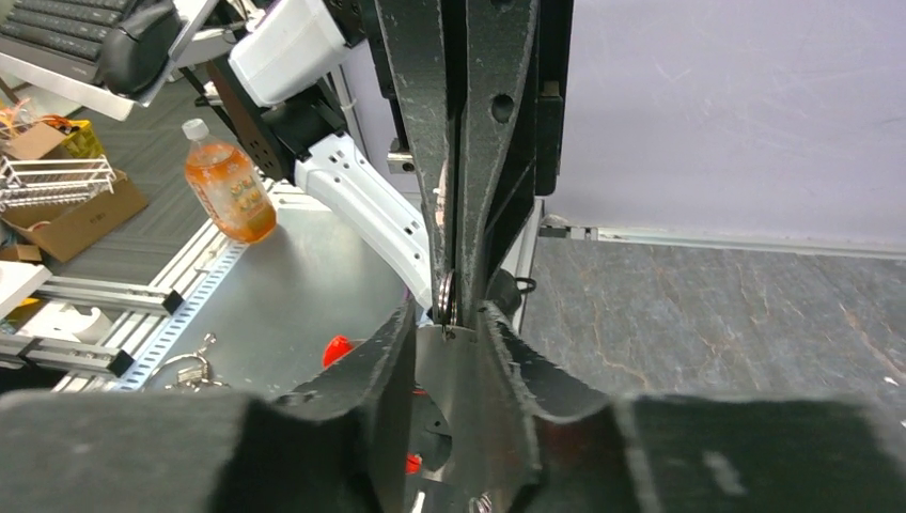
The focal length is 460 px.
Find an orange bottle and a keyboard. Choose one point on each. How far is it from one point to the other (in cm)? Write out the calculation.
Orange bottle: pixel (221, 175), depth ≈ 67.1 cm
Keyboard: pixel (55, 31), depth ≈ 51.9 cm
Offset in the image plane ≈ 17.7 cm
Depth offset = 67.1 − 51.9 = 15.2 cm
Distance = √(offset in the image plane² + depth offset²) = √(17.7² + 15.2²) = 23.3 cm
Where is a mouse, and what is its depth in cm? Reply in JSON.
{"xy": [140, 40], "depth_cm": 41.4}
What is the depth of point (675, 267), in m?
0.61
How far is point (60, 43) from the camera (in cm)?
50.4
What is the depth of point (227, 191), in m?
0.68
